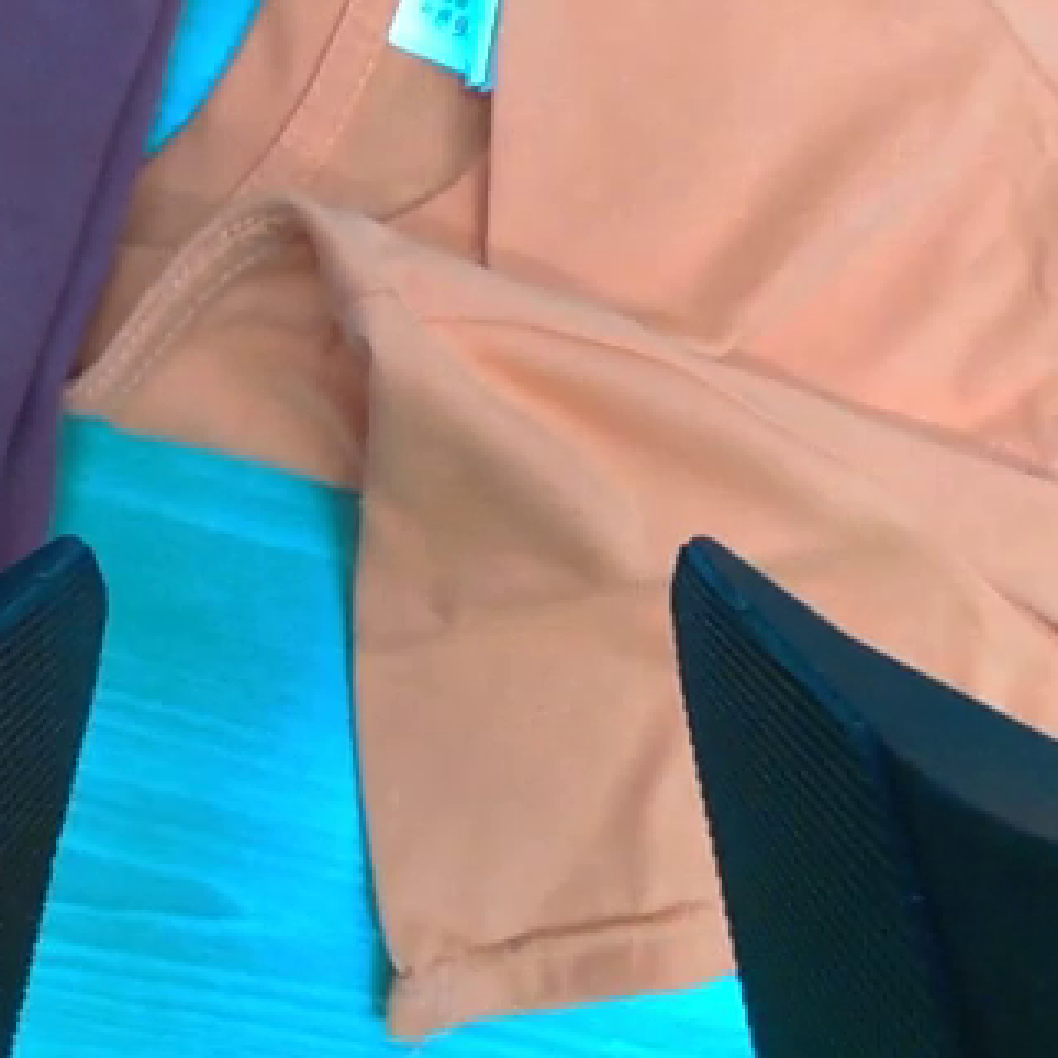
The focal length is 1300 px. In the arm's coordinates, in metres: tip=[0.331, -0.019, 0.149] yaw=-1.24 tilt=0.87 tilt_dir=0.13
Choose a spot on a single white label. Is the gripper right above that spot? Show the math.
Single white label: at (449, 1)
Where the gripper would land: (261, 474)
Offset right in the picture ≈ 0.040 m
Offset up in the picture ≈ 0.101 m
Picture right, in the arm's axes = (cos(yaw), sin(yaw)) = (cos(-1.24), sin(-1.24)) = (0.325, -0.946)
Picture up, in the arm's axes = (-sin(yaw), cos(yaw)) = (0.946, 0.325)
Move = offset right * picture right + offset up * picture up = 0.040 * (0.325, -0.946) + 0.101 * (0.946, 0.325) = (0.109, -0.005) m
New position = tip + move = (0.331, -0.019) + (0.109, -0.005) = (0.440, -0.024) m
Length of the move = sqrt(0.109^2 + (-0.005)^2) = 0.109 m
Lined up (within 0.02 m)? 0.109 >= 0.02, so no
